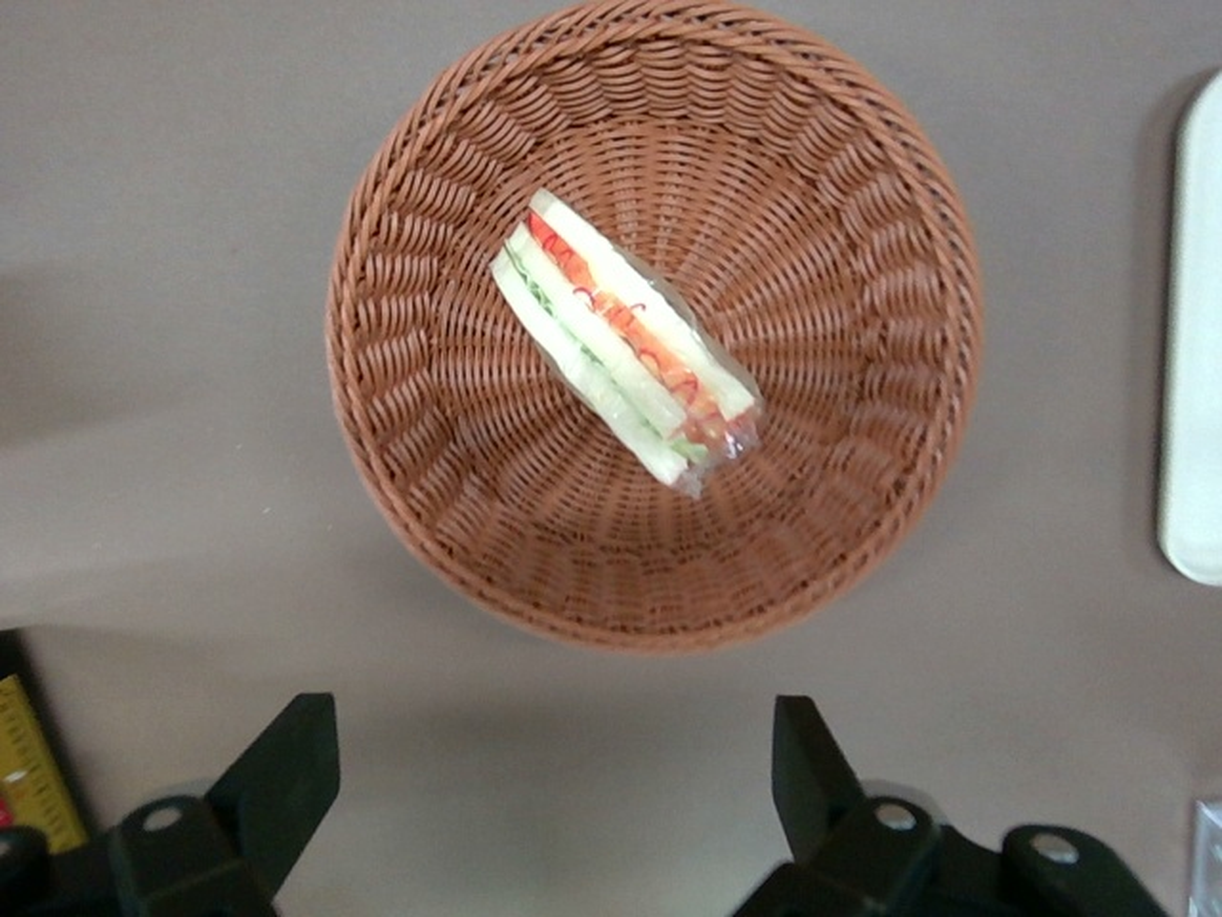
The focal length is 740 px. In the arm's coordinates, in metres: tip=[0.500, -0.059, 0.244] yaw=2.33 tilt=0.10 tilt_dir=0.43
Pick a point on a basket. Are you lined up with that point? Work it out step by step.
Basket: pixel (722, 142)
Where the gripper would land: (604, 456)
Error right in the image: about 0.057 m
Error up in the image: about 0.151 m
Image right, in the arm's axes = (cos(yaw), sin(yaw)) = (cos(2.33), sin(2.33)) = (-0.688, 0.725)
Image up, in the arm's axes = (-sin(yaw), cos(yaw)) = (-0.725, -0.688)
Move = error right * image right + error up * image up = 0.057 * (-0.688, 0.725) + 0.151 * (-0.725, -0.688) = (-0.149, -0.063) m
New position = tip + move = (0.500, -0.059) + (-0.149, -0.063) = (0.351, -0.122) m
Length of the move = sqrt((-0.149)^2 + (-0.063)^2) = 0.162 m
Lined up (within 0.02 m)? 0.162 >= 0.02, so no
